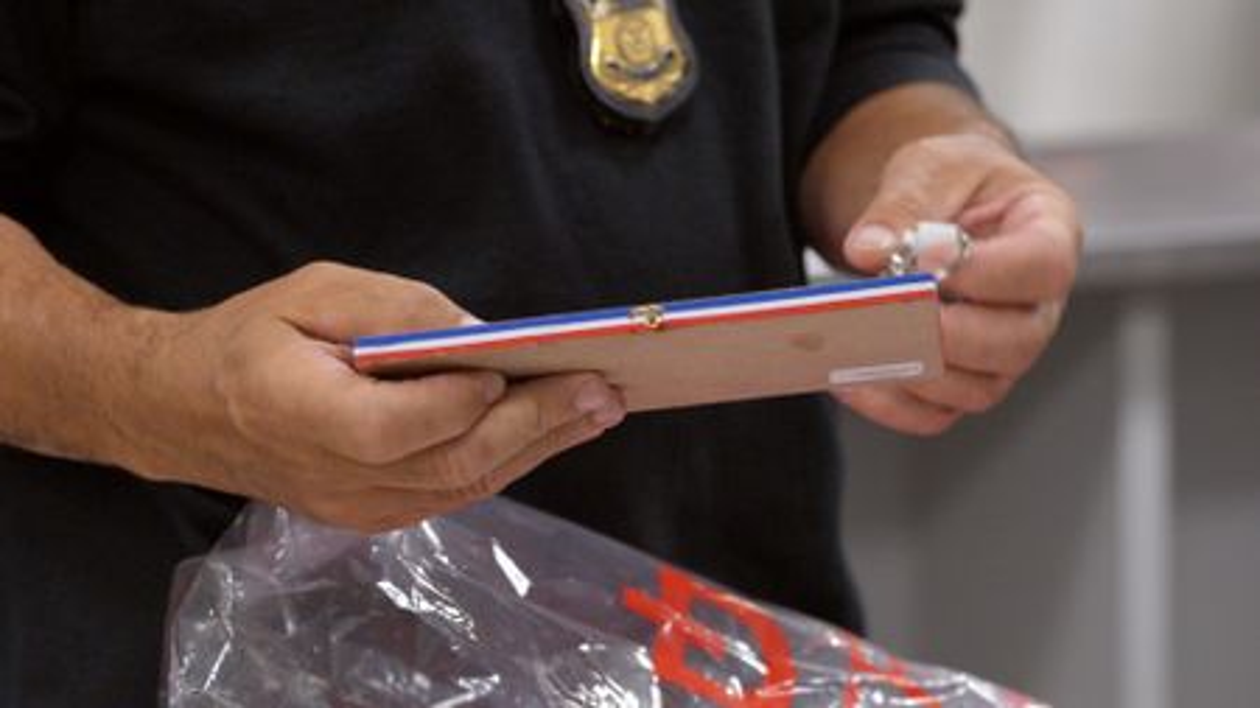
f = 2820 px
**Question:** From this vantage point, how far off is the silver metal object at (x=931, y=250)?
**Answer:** 93.5 centimetres

